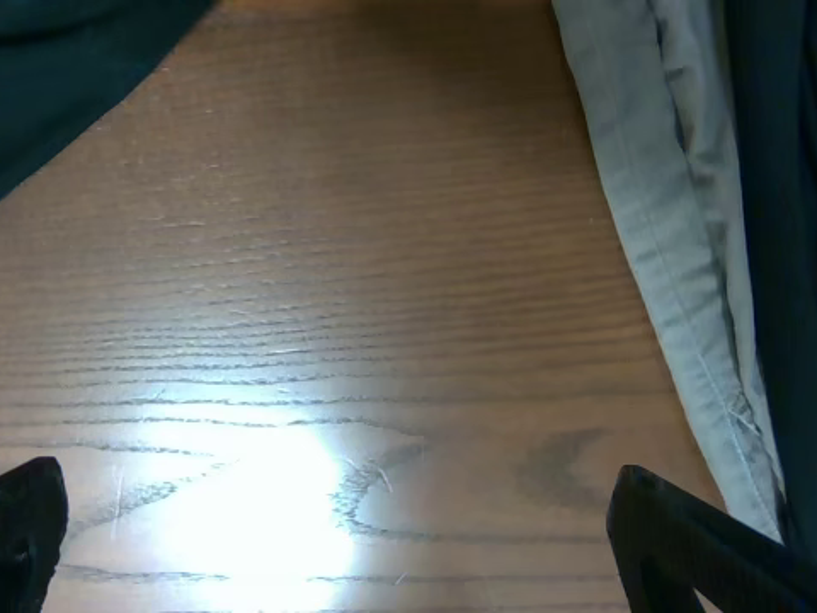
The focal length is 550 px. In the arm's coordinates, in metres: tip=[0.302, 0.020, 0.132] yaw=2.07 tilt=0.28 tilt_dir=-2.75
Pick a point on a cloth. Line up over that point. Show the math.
Cloth: pixel (642, 45)
Where the gripper would land: (328, 334)
Error right in the picture ≈ 0.119 m
Error up in the picture ≈ 0.115 m
Picture right, in the arm's axes = (cos(yaw), sin(yaw)) = (cos(2.07), sin(2.07)) = (-0.479, 0.878)
Picture up, in the arm's axes = (-sin(yaw), cos(yaw)) = (-0.878, -0.479)
Move = error right × picture right + error up × picture up = 0.119 × (-0.479, 0.878) + 0.115 × (-0.878, -0.479) = (-0.158, 0.049) m
Target = tip + move = (0.302, 0.020) + (-0.158, 0.049) = (0.144, 0.069) m
Distance to move = √((-0.158)² + 0.049²) = 0.165 m
Lined up before moving (within 0.02 m)? 0.165 ≥ 0.02, so no
